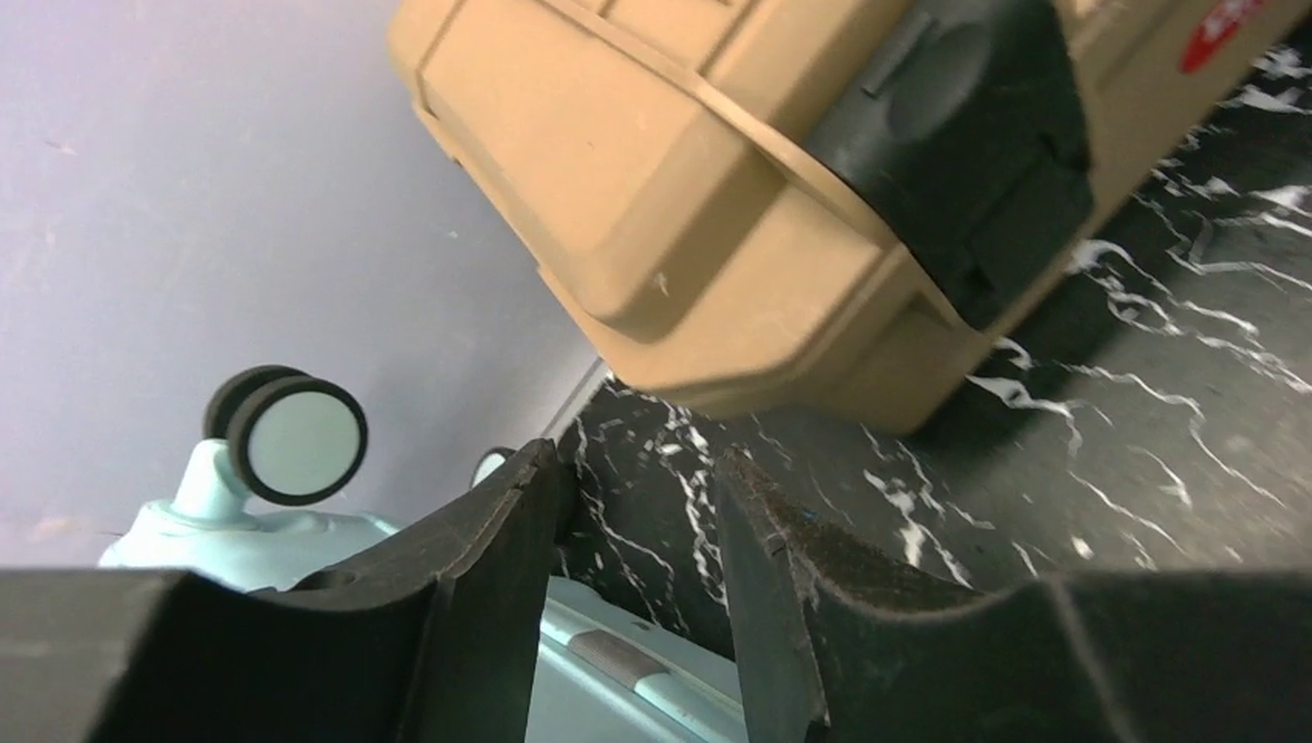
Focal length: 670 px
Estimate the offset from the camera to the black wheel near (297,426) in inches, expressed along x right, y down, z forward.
(-6.2, 0.9, 12.0)

